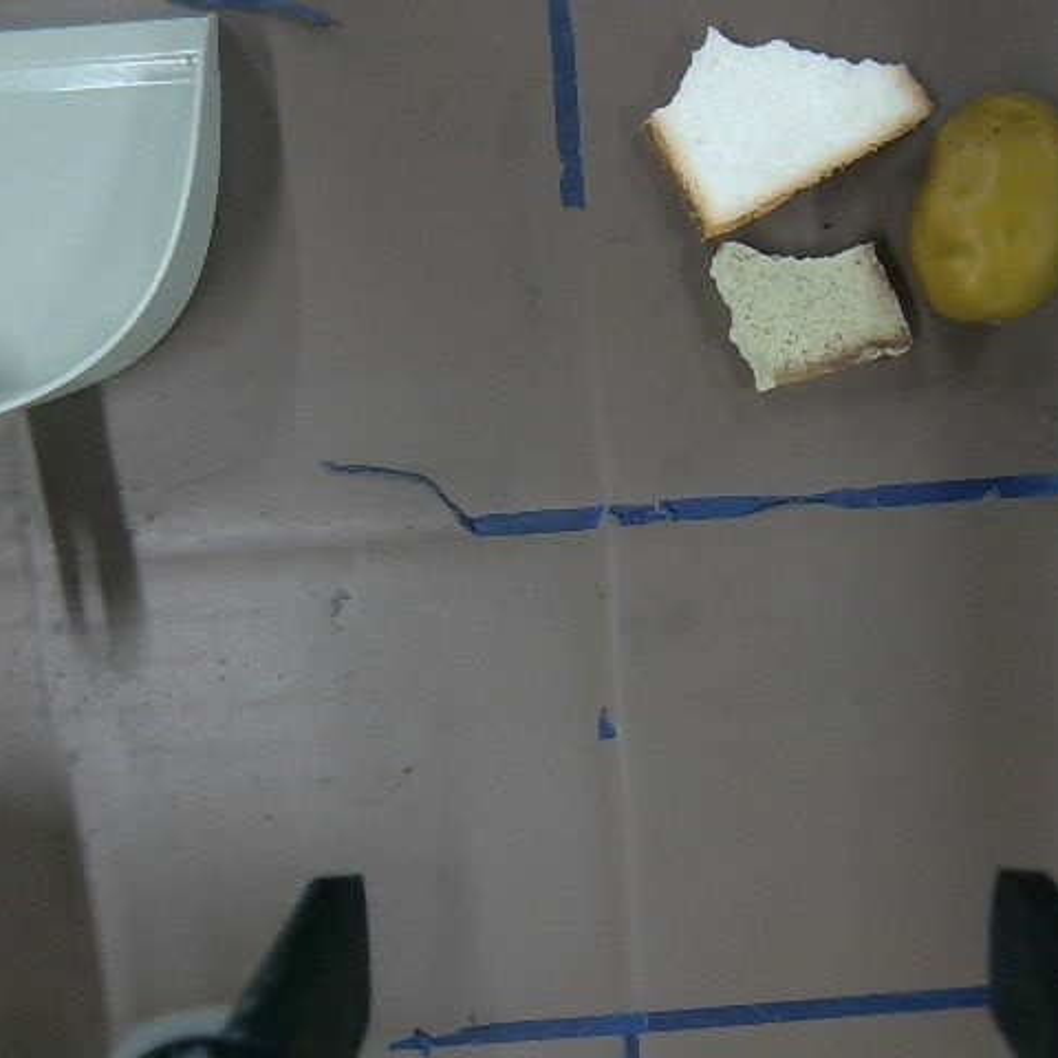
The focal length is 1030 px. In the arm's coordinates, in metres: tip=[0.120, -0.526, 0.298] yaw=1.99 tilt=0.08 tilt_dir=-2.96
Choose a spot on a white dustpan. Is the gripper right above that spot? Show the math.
White dustpan: at (54, 153)
Spot straight below the gripper: (616, 633)
Error right in the image ≈ -0.236 m
Error up in the image ≈ 0.214 m
Image right, in the arm's axes = (cos(yaw), sin(yaw)) = (cos(1.99), sin(1.99)) = (-0.407, 0.913)
Image up, in the arm's axes = (-sin(yaw), cos(yaw)) = (-0.913, -0.407)
Move = error right * image right + error up * image up = -0.236 * (-0.407, 0.913) + 0.214 * (-0.913, -0.407) = (-0.099, -0.303) m
Target = tip + move = (0.120, -0.526) + (-0.099, -0.303) = (0.021, -0.829) m
Length of the move = sqrt((-0.099)^2 + (-0.303)^2) = 0.319 m
Lined up (within 0.02 m)? 0.319 >= 0.02, so no
